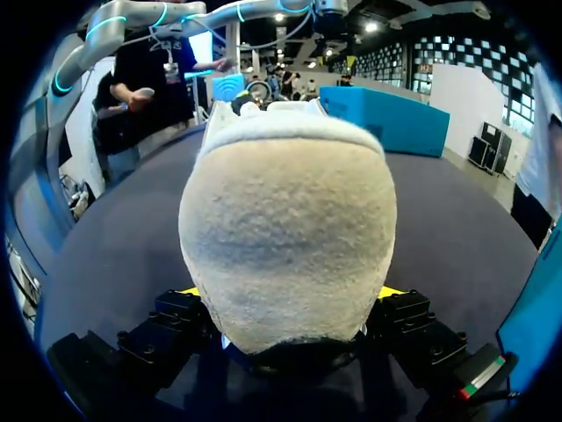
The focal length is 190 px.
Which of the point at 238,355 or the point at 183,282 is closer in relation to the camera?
the point at 238,355

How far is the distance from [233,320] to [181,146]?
1.892 ft

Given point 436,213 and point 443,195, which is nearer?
point 436,213

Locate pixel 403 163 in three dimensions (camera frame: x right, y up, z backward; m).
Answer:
(0.230, 0.109, -0.326)

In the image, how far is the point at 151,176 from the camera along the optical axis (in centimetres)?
30.4

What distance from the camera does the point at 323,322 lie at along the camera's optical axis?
0.176 ft

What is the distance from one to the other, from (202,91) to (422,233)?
200.78 inches

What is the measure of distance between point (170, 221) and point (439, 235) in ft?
1.05

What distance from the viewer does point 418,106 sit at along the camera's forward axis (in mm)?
305

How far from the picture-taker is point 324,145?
4.6 cm

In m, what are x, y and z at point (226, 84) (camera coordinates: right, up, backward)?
(-1.099, 2.176, -2.361)

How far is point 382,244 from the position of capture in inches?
2.08

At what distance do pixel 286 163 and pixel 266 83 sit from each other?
344.5 cm

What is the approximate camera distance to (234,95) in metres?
2.49

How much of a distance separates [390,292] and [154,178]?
1.340ft

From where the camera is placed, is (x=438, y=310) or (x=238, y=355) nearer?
(x=238, y=355)

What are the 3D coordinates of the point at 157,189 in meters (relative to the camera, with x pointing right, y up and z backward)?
(-0.236, 0.046, -0.256)

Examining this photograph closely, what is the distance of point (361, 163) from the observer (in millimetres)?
47

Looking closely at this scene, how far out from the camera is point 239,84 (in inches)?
94.11

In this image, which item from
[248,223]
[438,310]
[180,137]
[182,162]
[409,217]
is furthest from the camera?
[180,137]

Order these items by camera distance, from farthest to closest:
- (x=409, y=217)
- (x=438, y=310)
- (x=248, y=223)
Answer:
(x=409, y=217) → (x=438, y=310) → (x=248, y=223)

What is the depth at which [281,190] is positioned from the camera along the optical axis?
4.5 centimetres

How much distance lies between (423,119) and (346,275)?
48.3 centimetres
